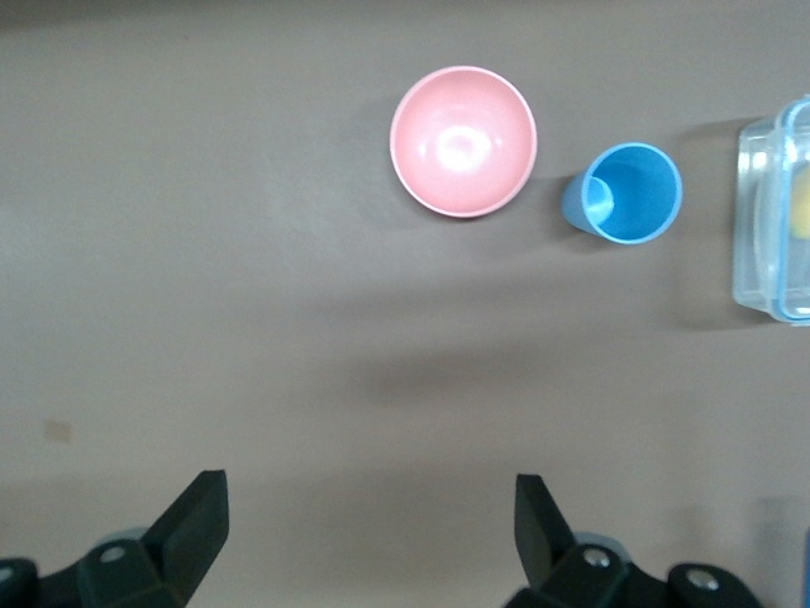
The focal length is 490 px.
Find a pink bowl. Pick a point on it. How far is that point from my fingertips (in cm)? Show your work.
Where the fingertips would meet: at (375, 484), depth ≈ 16.4 cm
Pink bowl: at (462, 127), depth ≈ 48.7 cm
Ahead = object depth - fingertip depth = 48.7 - 16.4 = 32.3 cm
Right of the fingertips ≈ 6.5 cm
Down from the fingertips ≈ -23.8 cm
Straight-line distance = √(ahead² + right² + down²) = √(32.3² + 6.5² + (-23.8)²) = 40.6 cm
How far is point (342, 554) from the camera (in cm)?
56.8
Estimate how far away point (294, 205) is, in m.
0.512
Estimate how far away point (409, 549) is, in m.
0.567
